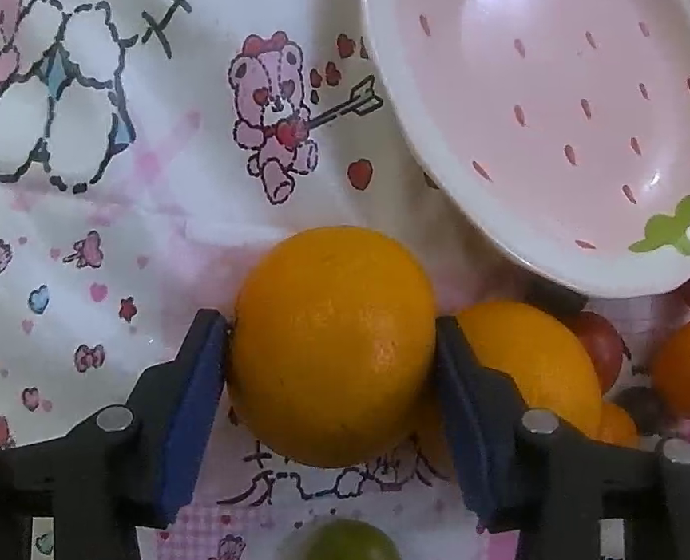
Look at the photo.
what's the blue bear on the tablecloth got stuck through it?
The bear is pink; it's an arrow.
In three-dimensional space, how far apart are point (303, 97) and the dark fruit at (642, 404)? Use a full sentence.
From point (303, 97) to the dark fruit at (642, 404) it is 17.4 centimeters.
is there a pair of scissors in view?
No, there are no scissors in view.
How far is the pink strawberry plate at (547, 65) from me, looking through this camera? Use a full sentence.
In camera coordinates, the pink strawberry plate at (547, 65) has a depth of 17.8 centimeters.
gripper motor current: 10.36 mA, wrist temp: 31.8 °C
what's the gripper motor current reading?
10.36 mA
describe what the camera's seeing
A dark two-jaw gripper is around an orange fruit on a cartoon-print cloth, with a pink dish and more fruit nearby.
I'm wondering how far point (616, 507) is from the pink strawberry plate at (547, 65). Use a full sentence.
The straight-line distance between the pink strawberry plate at (547, 65) and point (616, 507) is 17.2 centimeters.
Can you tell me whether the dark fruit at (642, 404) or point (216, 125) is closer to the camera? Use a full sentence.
From the camera's viewpoint, the closer of the dark fruit at (642, 404) and point (216, 125) is point (216, 125).
